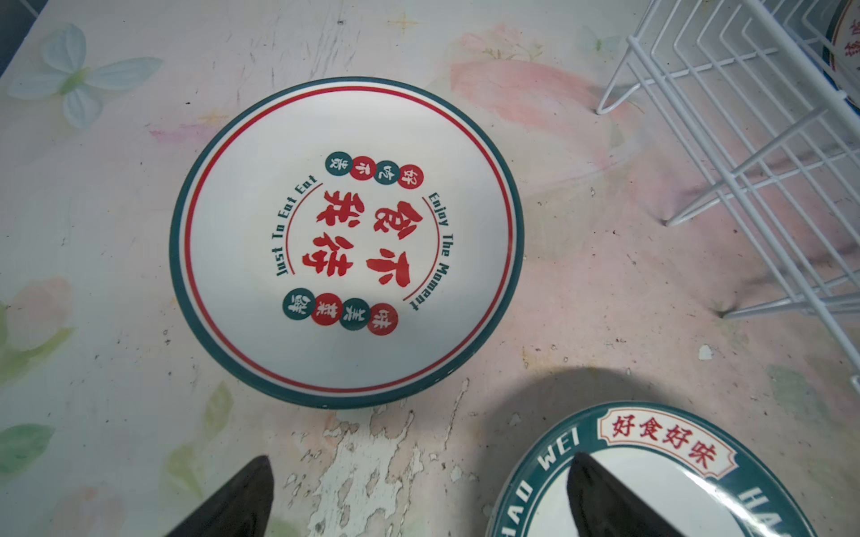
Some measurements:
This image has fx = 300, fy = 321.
<question>Is the measured width of the red-character plate at 347,226 above 100mm?
(A) No
(B) Yes</question>
<answer>B</answer>
<question>Which way does the dish rack at 739,81 need to move relative to the camera to reach the red-character plate at 347,226, farther or closer?
(A) closer
(B) farther</question>
<answer>A</answer>
<question>in this photo, which way does the dish rack at 739,81 have to slide to end up at the red-character plate at 347,226: right or left?
(A) left
(B) right</question>
<answer>A</answer>
